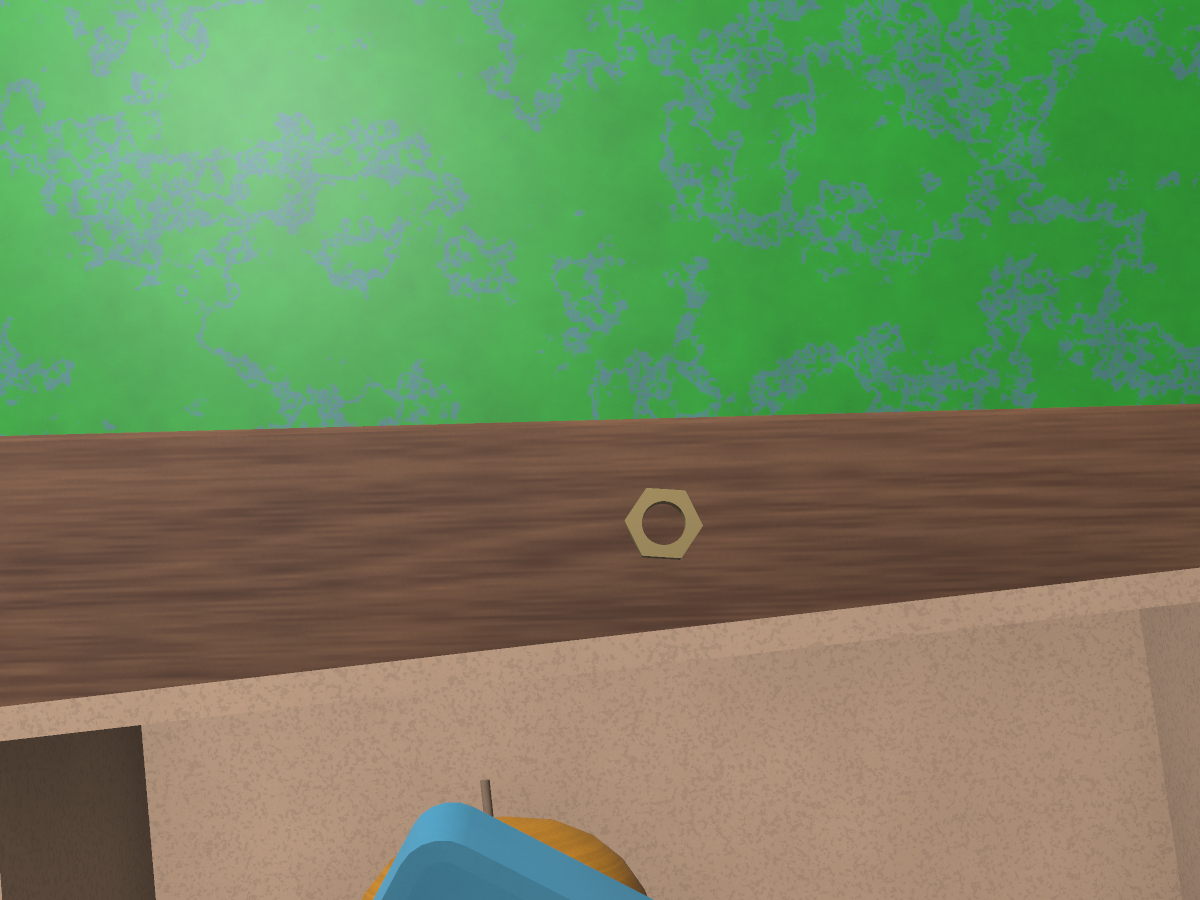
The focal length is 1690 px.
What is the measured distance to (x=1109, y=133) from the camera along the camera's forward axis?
1216mm

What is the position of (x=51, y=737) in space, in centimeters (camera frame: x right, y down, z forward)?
(-13.1, 6.8, 40.3)

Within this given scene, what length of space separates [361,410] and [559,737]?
743mm

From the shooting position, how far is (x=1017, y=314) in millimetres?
1201

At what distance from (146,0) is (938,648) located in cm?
94.4

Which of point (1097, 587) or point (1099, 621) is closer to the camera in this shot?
point (1097, 587)

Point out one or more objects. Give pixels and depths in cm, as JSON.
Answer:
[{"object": "nut", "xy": [675, 501], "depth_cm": 47.9}]

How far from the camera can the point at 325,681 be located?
365 millimetres

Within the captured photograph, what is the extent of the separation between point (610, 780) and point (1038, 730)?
0.122 metres

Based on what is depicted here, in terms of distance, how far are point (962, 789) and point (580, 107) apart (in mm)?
827

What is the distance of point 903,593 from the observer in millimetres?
486

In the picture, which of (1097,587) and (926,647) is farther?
(926,647)

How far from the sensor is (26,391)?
3.935 ft

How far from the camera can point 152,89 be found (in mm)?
1223

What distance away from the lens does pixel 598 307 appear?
1.204 metres

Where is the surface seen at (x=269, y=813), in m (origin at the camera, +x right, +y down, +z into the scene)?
(-0.093, 0.102, 0.477)

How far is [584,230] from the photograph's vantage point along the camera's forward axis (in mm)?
1210
